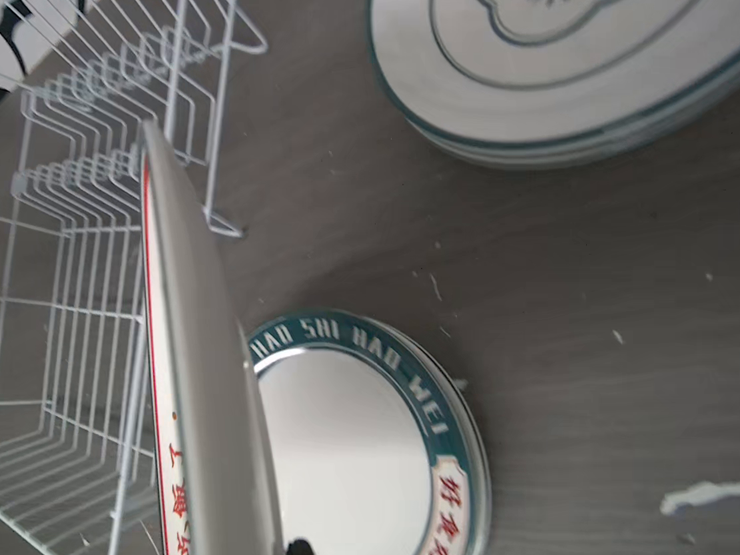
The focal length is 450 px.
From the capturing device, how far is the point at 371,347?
254mm

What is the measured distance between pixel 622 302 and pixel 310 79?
25.6 centimetres

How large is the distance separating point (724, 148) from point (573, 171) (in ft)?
0.19

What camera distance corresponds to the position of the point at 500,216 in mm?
289

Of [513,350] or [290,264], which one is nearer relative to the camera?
[513,350]

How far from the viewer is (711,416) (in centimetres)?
23.8

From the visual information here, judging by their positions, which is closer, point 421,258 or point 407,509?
point 407,509

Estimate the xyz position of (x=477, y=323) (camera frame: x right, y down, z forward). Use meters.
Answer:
(0.060, 0.026, 0.285)

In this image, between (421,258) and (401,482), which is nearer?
(401,482)

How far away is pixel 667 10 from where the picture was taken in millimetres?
244

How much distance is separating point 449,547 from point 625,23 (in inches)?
9.69

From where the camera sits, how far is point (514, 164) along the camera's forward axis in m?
0.26

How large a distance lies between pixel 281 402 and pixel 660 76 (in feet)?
0.80

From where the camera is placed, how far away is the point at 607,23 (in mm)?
254

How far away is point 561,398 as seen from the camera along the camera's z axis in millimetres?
262

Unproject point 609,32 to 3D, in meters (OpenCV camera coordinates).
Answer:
(0.109, -0.108, 0.253)

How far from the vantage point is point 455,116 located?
0.26 m

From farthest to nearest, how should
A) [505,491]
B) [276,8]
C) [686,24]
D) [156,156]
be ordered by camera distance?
[276,8] → [505,491] → [686,24] → [156,156]

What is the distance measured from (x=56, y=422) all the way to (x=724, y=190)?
59.7 cm

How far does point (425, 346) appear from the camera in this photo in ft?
0.97

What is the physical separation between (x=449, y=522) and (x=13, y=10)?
76.6 cm

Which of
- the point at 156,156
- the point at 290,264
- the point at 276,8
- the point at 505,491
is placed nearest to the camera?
the point at 156,156

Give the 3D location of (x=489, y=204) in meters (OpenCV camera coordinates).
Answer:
(0.067, -0.039, 0.293)
